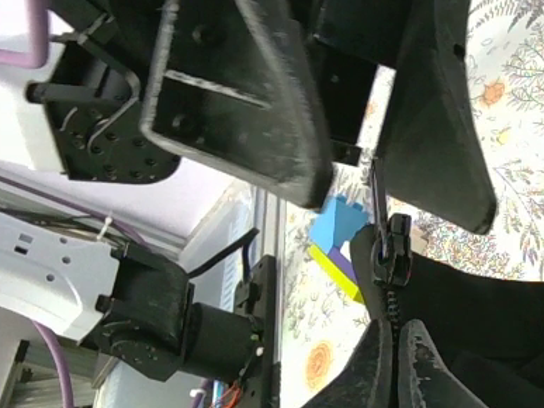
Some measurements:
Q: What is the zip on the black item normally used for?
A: It is normally used to open and close something.
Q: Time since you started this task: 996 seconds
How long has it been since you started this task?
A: It has been 996 seconds since I started this task.
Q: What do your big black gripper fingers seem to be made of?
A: Hard black plastic
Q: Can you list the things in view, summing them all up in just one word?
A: Robotics
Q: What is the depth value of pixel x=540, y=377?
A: 9.2 inches
